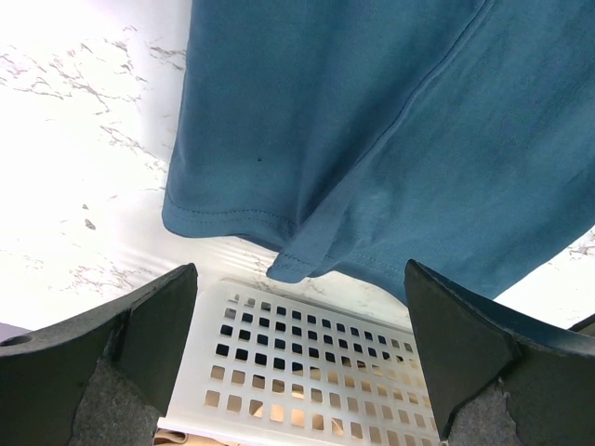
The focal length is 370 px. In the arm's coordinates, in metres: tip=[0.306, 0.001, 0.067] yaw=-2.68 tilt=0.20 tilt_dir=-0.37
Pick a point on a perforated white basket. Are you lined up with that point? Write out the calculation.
Perforated white basket: at (280, 371)
Going straight down, the gripper lands at: (310, 208)
Gap right in the picture ≈ -0.010 m
Gap up in the picture ≈ -0.073 m
Picture right, in the arm's axes = (cos(yaw), sin(yaw)) = (cos(-2.68), sin(-2.68)) = (-0.895, -0.445)
Picture up, in the arm's axes = (-sin(yaw), cos(yaw)) = (0.445, -0.895)
Move = gap right × picture right + gap up × picture up = -0.010 × (-0.895, -0.445) + (-0.073) × (0.445, -0.895) = (-0.024, 0.070) m
Goal = tip + move = (0.306, 0.001) + (-0.024, 0.070) = (0.282, 0.071) m
Length of the move = √((-0.024)² + 0.070²) = 0.074 m
Lined up (within 0.02 m)? 0.074 ≥ 0.02, so no
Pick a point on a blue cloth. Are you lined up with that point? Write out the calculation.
Blue cloth: at (360, 137)
Going straight down, the gripper lands at: (310, 208)
Gap right in the picture ≈ 0.021 m
Gap up in the picture ≈ 0.035 m
Picture right, in the arm's axes = (cos(yaw), sin(yaw)) = (cos(-2.68), sin(-2.68)) = (-0.895, -0.445)
Picture up, in the arm's axes = (-sin(yaw), cos(yaw)) = (0.445, -0.895)
Move = gap right × picture right + gap up × picture up = 0.021 × (-0.895, -0.445) + 0.035 × (0.445, -0.895) = (-0.003, -0.041) m
Goal = tip + move = (0.306, 0.001) + (-0.003, -0.041) = (0.303, -0.040) m
Length of the move = √((-0.003)² + (-0.041)²) = 0.041 m
Lined up (within 0.02 m)? 0.041 ≥ 0.02, so no
